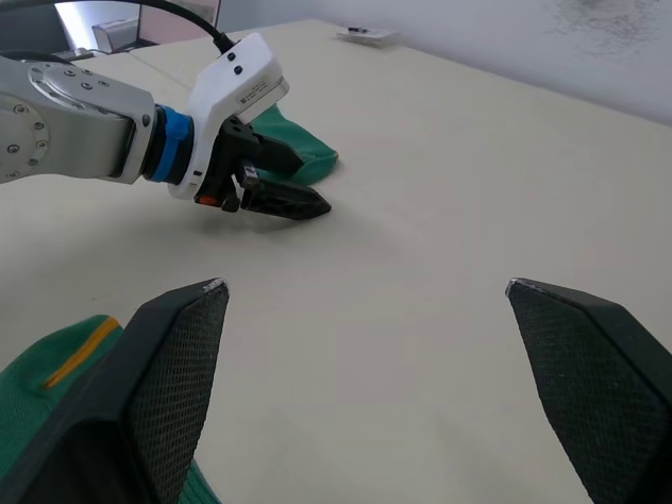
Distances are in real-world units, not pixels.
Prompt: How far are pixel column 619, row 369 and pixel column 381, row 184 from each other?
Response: About 347mm.

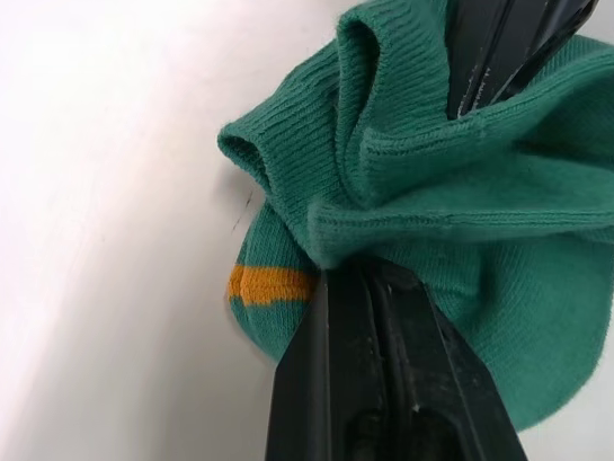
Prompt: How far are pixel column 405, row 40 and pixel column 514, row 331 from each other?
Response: About 63mm.

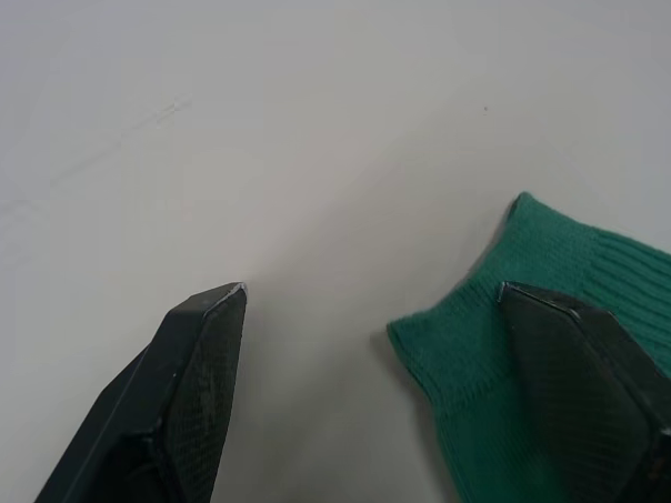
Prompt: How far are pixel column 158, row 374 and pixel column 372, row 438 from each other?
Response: About 52mm.

